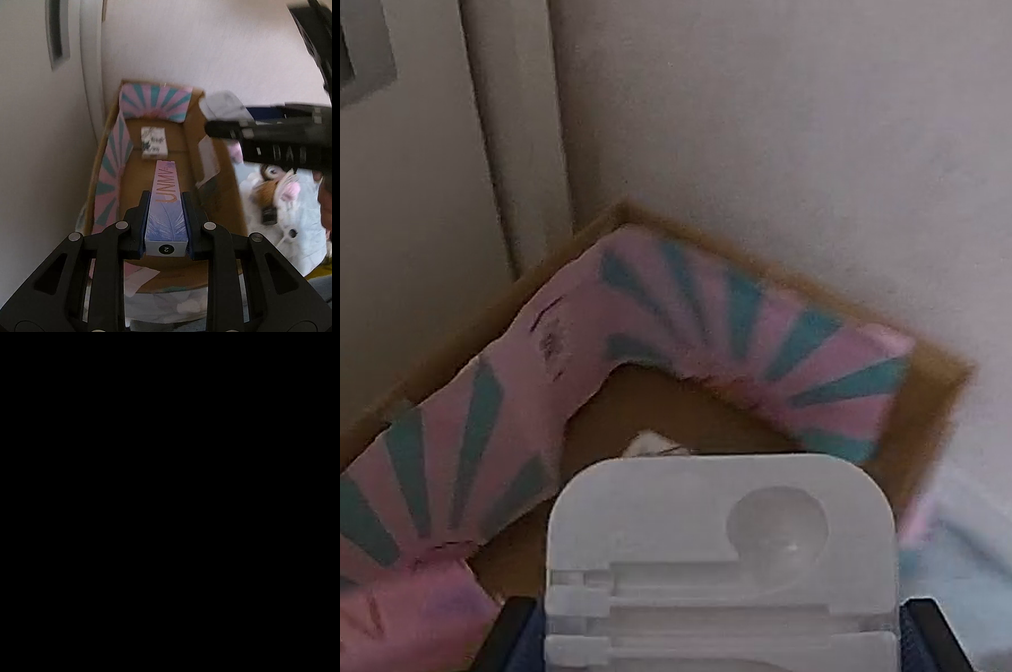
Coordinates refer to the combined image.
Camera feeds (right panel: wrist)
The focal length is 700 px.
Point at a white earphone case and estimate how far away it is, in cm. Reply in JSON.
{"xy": [724, 632], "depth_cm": 9.5}
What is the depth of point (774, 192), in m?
0.279
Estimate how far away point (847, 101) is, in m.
0.229
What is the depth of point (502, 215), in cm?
34.7
